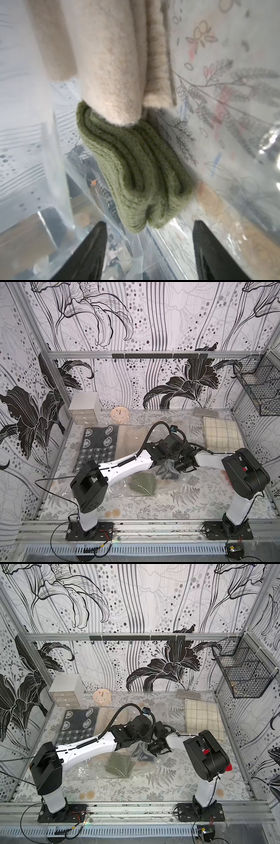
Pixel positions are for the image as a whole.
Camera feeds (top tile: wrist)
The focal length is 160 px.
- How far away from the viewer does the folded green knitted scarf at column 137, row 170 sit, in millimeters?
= 125
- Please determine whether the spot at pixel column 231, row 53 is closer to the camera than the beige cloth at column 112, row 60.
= yep
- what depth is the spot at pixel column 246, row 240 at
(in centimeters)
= 9.3
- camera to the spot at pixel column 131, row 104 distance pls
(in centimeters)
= 10.5
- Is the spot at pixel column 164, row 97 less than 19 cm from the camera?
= yep
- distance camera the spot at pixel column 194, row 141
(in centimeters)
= 10.5
